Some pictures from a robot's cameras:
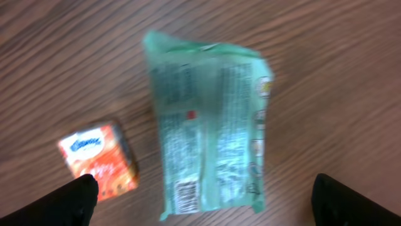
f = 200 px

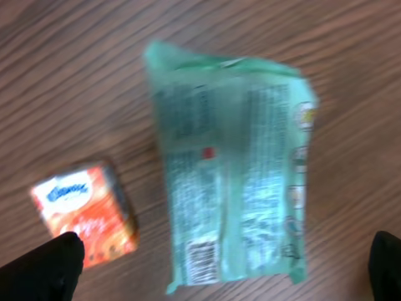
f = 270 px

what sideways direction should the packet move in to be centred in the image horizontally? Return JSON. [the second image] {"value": "right"}
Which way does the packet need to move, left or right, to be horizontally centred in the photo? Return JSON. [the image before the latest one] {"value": "right"}
